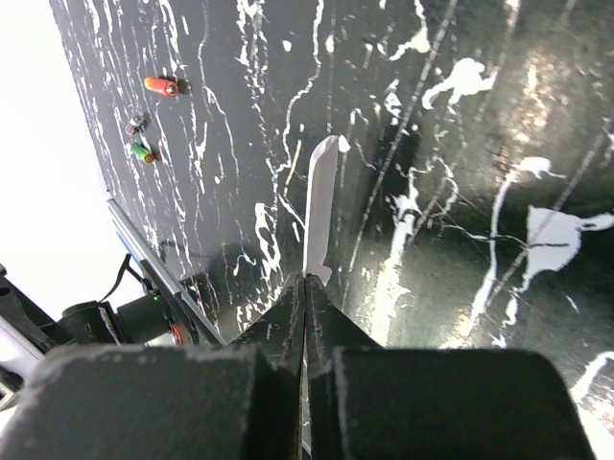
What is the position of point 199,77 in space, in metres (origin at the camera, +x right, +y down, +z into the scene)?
(-0.069, -0.097, 0.230)

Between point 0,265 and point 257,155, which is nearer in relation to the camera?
point 257,155

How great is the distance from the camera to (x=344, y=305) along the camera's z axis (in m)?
0.187

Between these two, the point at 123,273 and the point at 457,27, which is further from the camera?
the point at 123,273

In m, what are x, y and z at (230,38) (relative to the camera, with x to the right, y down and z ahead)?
(-0.040, -0.098, 0.186)

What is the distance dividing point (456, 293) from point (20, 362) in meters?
0.263

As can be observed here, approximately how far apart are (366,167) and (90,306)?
1.531ft

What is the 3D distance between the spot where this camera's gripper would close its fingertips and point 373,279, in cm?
3.2

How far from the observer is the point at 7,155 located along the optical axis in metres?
0.588

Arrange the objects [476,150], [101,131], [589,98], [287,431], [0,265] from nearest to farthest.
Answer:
[287,431] → [589,98] → [476,150] → [0,265] → [101,131]

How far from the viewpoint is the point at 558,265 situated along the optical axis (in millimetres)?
98

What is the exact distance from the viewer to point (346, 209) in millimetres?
160

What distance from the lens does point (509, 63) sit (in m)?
0.091

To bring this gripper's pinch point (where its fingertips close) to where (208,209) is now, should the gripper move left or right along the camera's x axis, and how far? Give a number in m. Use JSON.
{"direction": "left", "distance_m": 0.078}

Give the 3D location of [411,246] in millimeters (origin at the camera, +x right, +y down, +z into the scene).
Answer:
(37, 5, 138)

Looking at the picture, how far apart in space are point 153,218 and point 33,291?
44.6 cm

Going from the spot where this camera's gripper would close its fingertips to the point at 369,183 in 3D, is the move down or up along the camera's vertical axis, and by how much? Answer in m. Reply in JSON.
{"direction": "up", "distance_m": 0.039}

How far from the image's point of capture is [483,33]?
94 millimetres

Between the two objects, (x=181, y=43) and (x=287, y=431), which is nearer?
(x=287, y=431)

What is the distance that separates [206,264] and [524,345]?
28.4 centimetres

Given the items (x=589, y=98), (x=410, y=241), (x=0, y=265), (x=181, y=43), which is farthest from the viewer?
(x=0, y=265)

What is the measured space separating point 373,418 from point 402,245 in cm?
11.6

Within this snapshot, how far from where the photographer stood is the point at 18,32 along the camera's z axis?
0.530 m

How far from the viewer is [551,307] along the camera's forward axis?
0.104m

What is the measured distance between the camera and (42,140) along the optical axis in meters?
0.607

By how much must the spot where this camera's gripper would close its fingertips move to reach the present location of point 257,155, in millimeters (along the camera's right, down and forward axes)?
(-27, -62, 56)

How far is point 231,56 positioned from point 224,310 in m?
0.235
